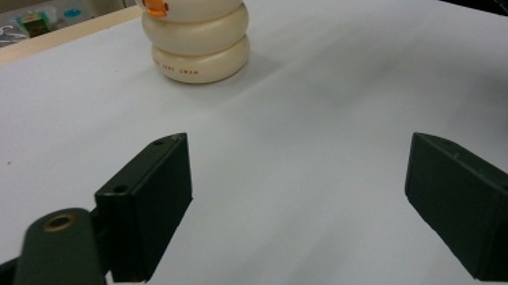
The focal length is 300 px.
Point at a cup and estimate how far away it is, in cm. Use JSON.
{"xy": [194, 15], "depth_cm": 24.3}
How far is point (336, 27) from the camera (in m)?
0.394
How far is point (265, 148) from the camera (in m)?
0.240
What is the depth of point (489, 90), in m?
0.299
